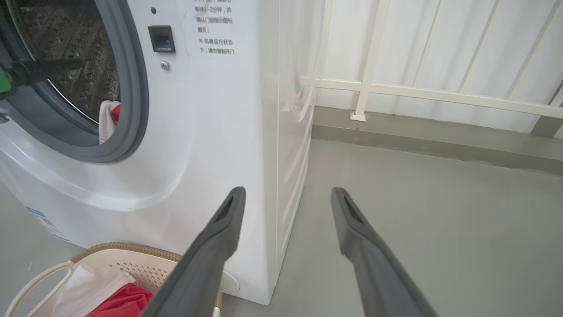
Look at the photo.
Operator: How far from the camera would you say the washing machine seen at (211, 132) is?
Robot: 211 millimetres
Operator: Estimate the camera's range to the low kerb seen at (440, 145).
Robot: 928 millimetres
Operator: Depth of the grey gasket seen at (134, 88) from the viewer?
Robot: 224 millimetres
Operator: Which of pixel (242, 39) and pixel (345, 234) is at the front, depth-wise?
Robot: pixel (345, 234)
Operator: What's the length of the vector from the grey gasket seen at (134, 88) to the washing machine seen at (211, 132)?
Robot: 101 millimetres
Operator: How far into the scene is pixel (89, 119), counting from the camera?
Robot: 391 millimetres
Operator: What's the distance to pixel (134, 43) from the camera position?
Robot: 198 millimetres
